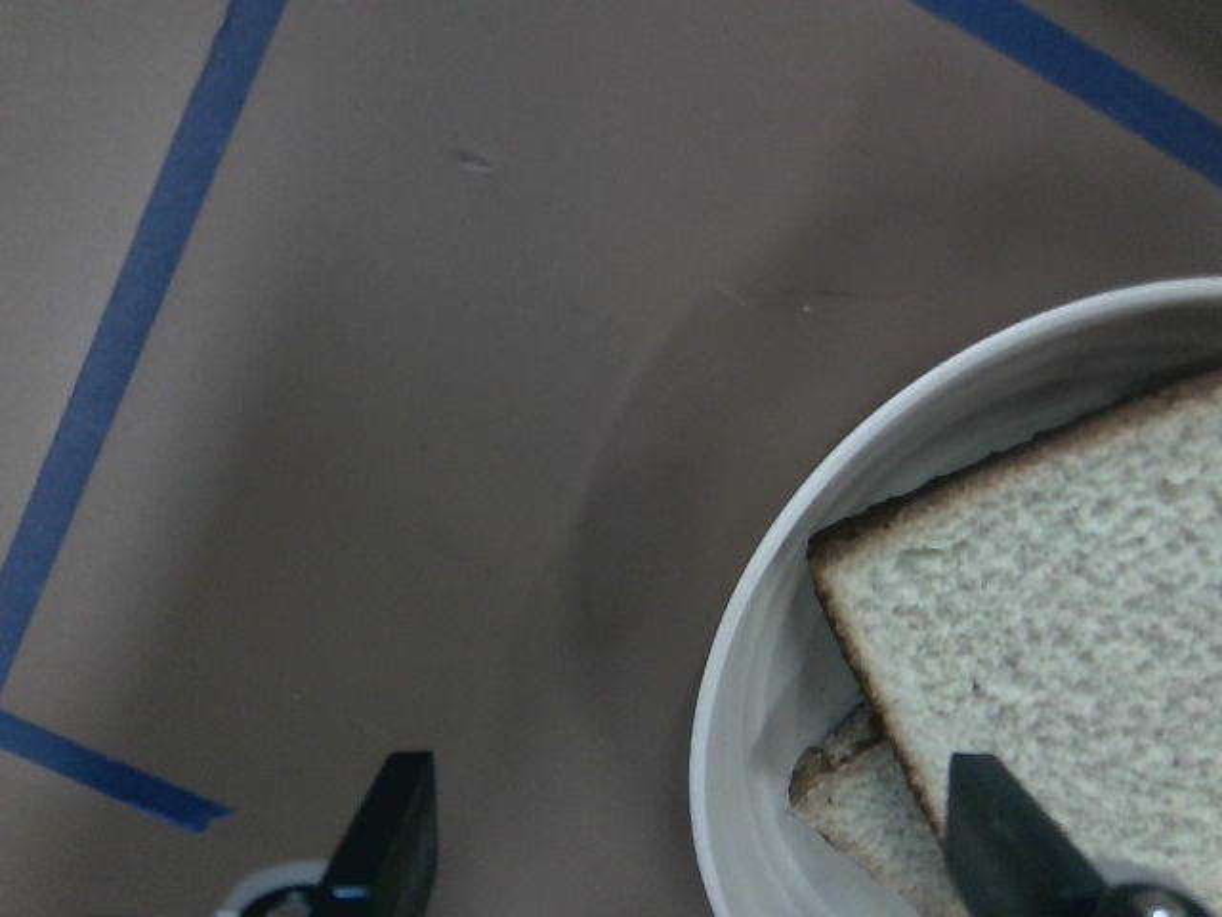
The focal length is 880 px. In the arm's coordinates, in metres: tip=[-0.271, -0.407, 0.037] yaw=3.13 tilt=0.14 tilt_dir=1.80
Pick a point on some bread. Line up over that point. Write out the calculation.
Bread: at (1024, 610)
Spot straight below the gripper: (663, 664)
Error right in the image: about 0.070 m
Error up in the image: about 0.023 m
Image right, in the arm's axes = (cos(yaw), sin(yaw)) = (cos(3.13), sin(3.13)) = (-1.000, 0.012)
Image up, in the arm's axes = (-sin(yaw), cos(yaw)) = (-0.012, -1.000)
Move = error right * image right + error up * image up = 0.070 * (-1.000, 0.012) + 0.023 * (-0.012, -1.000) = (-0.070, -0.022) m
Target = tip + move = (-0.271, -0.407) + (-0.070, -0.022) = (-0.341, -0.429) m
Distance to move = sqrt((-0.070)^2 + (-0.022)^2) = 0.073 m
Lined up to begin with (within 0.02 m)? 0.073 >= 0.02, so no
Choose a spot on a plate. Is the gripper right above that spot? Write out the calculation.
Plate: at (778, 686)
Spot straight below the gripper: (663, 664)
Error right in the image: about 0.026 m
Error up in the image: about -0.004 m
Image right, in the arm's axes = (cos(yaw), sin(yaw)) = (cos(3.13), sin(3.13)) = (-1.000, 0.012)
Image up, in the arm's axes = (-sin(yaw), cos(yaw)) = (-0.012, -1.000)
Move = error right * image right + error up * image up = 0.026 * (-1.000, 0.012) + (-0.004) * (-0.012, -1.000) = (-0.026, 0.004) m
Target = tip + move = (-0.271, -0.407) + (-0.026, 0.004) = (-0.297, -0.403) m
Distance to move = sqrt((-0.026)^2 + 0.004^2) = 0.026 m
Lined up (within 0.02 m)? 0.026 >= 0.02, so no
